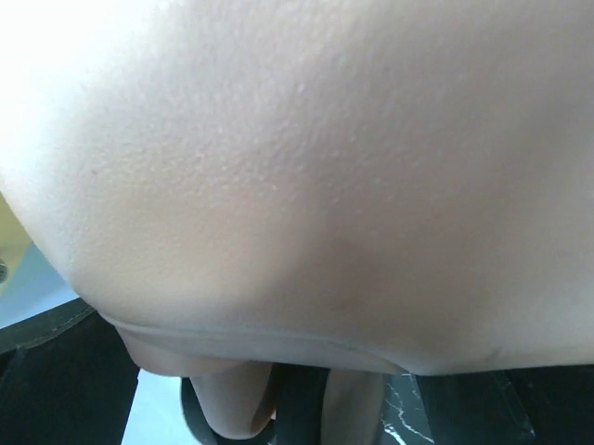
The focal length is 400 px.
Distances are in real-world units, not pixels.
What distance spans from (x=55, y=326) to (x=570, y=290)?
0.096m

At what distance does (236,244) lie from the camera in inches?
2.36

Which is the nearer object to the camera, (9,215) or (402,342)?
(402,342)

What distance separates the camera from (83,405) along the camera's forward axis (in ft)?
0.300

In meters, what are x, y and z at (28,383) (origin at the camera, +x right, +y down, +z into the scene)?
(-0.049, 0.030, 0.071)

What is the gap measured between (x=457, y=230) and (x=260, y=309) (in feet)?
0.103

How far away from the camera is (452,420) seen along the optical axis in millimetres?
101

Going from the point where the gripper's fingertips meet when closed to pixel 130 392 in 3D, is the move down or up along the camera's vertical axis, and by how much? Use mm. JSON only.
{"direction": "down", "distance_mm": 33}

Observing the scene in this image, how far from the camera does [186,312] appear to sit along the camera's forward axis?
2.56 inches

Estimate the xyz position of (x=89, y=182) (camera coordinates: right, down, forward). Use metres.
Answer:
(-0.032, -0.006, 0.060)

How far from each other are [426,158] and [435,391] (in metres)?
0.085

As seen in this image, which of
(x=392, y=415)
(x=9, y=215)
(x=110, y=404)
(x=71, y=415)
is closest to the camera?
(x=71, y=415)

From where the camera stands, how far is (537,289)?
0.055 meters

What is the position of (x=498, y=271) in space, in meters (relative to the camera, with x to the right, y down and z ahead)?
(0.028, 0.007, 0.056)

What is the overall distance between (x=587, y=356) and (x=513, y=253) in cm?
1.8

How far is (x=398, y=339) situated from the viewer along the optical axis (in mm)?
64

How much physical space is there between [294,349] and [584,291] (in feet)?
0.143

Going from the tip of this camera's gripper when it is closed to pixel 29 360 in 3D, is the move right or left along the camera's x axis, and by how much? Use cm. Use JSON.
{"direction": "left", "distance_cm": 4.1}

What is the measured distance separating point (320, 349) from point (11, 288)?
0.271 m

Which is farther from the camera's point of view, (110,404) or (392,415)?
(392,415)

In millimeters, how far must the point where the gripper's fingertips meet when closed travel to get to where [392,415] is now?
265

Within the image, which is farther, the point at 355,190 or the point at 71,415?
the point at 71,415

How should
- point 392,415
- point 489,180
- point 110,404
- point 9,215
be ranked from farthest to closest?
1. point 392,415
2. point 9,215
3. point 110,404
4. point 489,180

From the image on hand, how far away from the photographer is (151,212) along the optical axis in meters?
0.060

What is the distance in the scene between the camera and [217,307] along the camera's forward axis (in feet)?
0.209

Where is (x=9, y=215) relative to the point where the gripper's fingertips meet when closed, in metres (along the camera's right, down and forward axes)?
(-0.142, -0.023, 0.053)

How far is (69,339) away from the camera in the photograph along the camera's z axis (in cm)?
8.5
